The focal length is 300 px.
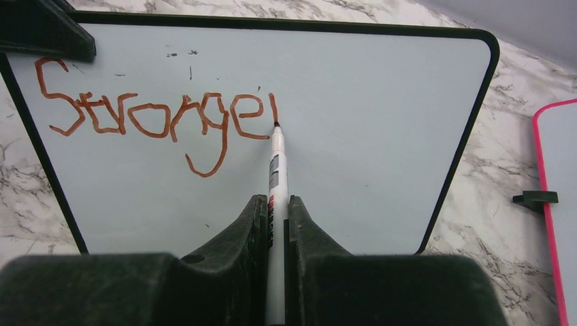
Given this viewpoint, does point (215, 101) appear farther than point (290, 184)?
No

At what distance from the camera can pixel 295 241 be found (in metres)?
0.087

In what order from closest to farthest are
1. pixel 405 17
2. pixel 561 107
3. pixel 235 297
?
pixel 235 297 < pixel 561 107 < pixel 405 17

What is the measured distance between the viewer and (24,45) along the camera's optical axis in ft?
0.492

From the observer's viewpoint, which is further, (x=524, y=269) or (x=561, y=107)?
(x=561, y=107)

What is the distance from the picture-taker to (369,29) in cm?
17.5

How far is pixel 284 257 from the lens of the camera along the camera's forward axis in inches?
4.50

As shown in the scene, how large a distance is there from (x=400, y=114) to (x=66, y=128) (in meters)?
0.215

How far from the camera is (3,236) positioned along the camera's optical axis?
0.275m

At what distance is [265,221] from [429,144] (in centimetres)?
15.2

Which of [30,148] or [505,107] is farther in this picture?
[505,107]

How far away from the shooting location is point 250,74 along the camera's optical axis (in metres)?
0.176

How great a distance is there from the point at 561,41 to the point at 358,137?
1.625 feet

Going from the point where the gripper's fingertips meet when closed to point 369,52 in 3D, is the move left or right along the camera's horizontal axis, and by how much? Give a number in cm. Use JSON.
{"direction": "right", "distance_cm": 5.3}

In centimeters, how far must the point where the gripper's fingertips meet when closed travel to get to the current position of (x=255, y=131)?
6.4

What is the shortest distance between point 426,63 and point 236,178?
0.490ft

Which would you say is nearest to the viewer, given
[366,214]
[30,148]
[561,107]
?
[366,214]

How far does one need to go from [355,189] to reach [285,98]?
9.1cm

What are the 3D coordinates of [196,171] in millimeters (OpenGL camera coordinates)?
(-66, -5, -207)

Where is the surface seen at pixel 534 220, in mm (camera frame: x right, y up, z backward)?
(296, -67, -355)

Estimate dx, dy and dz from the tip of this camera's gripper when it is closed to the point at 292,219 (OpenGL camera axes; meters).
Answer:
(0.006, -0.001, 0.041)

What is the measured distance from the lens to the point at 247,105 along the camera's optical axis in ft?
0.609

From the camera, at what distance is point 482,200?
35.5cm

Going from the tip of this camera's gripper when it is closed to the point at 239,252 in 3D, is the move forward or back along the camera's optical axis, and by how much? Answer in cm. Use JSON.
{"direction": "back", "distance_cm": 7.1}

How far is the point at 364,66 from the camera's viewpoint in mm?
180

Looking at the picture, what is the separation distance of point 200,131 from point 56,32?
88mm

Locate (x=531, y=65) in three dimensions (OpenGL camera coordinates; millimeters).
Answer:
(380, 158, -462)
